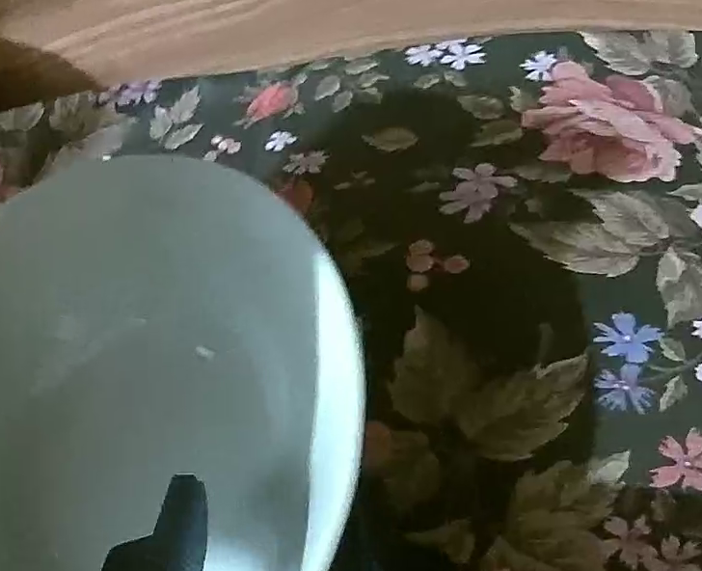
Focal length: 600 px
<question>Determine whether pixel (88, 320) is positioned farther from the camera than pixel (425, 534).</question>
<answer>Yes.</answer>
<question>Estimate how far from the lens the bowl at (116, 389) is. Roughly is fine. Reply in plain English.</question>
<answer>I'd estimate 15 centimetres.</answer>
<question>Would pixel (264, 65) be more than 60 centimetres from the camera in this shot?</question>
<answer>No.</answer>
